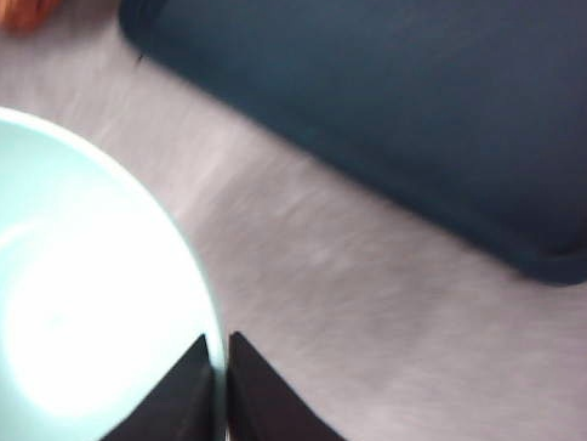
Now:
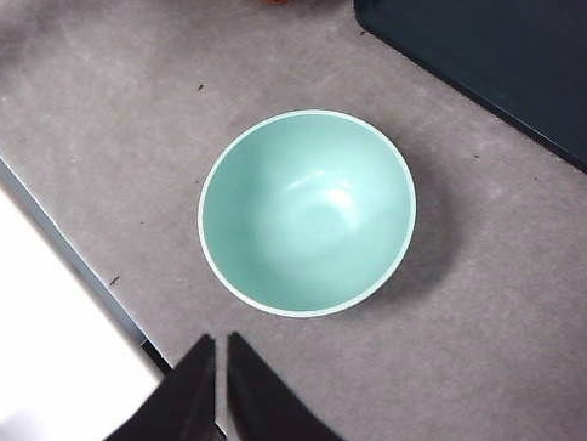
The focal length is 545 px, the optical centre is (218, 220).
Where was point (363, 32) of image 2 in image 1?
[139, 58]
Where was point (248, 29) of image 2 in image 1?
out of view
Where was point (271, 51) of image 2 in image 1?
[30, 96]
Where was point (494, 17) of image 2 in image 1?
[289, 24]
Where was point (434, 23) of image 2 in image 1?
[221, 40]
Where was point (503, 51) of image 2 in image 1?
[306, 69]
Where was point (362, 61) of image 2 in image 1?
[143, 98]
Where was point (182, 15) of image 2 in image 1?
out of view
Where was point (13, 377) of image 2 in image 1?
out of view
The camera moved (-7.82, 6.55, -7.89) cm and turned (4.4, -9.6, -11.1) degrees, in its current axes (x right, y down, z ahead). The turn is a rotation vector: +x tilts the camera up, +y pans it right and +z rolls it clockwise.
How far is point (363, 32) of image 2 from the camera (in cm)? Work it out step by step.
In image 1: (139, 58)
Lens distortion: small
Corrected for the turn = (139, 58) rotated by (-4.4, 9.6, 11.1) degrees = (259, 100)
Disparity in x = 259 − 363 = -104 px
Pixels from centre = 259 − 218 = 41 px
Depth = (focal length × move right − pixels from centre × move ahead) ÷ disparity = (545 × (-7.82) − 41 × (-7.89)) ÷ (-104) = (-4261.9 − (-323.49)) ÷ (-104) = -3938.41 ÷ (-104) = 37.9 cm
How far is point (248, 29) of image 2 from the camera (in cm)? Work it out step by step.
In image 1: out of view, so can't triangulate
Depth ≈ 41.6 cm
